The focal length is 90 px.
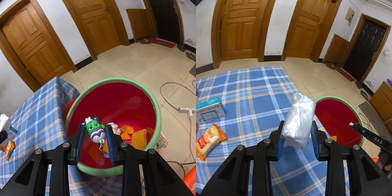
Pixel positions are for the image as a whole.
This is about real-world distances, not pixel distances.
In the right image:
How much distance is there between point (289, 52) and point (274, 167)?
2.112 m

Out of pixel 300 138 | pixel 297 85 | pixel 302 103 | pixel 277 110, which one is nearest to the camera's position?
pixel 300 138

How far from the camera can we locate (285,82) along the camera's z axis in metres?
0.332

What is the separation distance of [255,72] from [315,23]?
2058 mm

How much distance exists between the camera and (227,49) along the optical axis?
1.243 m

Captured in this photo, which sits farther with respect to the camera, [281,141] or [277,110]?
[277,110]

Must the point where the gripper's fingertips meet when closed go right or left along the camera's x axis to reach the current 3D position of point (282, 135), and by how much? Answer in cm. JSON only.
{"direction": "left", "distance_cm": 1.9}

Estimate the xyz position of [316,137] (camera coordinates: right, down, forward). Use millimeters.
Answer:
(22, 39, 84)

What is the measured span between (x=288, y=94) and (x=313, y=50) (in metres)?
2.205

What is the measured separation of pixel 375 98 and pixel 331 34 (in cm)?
173.4

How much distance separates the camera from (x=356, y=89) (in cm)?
176.6

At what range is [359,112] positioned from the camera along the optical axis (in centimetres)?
118.2

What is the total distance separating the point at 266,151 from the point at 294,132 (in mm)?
36

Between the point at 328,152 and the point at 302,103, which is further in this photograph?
the point at 302,103

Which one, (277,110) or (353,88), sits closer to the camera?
(277,110)

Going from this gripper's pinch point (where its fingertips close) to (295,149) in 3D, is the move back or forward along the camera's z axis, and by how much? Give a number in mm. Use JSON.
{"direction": "forward", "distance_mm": 44}

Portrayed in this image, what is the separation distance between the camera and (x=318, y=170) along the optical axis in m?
0.144

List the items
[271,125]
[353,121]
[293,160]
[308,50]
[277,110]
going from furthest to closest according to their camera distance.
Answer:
[308,50] > [353,121] > [277,110] > [271,125] > [293,160]

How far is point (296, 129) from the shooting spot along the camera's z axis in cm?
9.4

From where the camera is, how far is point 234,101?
0.219 meters

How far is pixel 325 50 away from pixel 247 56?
1826 mm

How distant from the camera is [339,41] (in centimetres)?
186.1

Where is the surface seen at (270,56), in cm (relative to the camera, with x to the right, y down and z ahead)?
(-45.2, -78.1, 157.3)

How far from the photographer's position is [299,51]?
197.9 cm

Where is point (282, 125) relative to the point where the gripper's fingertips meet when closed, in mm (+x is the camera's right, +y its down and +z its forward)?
(-21, -6, -26)

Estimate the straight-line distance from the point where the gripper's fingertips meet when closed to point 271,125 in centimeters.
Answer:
9.7

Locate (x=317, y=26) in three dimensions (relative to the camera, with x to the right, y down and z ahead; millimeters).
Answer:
(521, -1659, 1617)
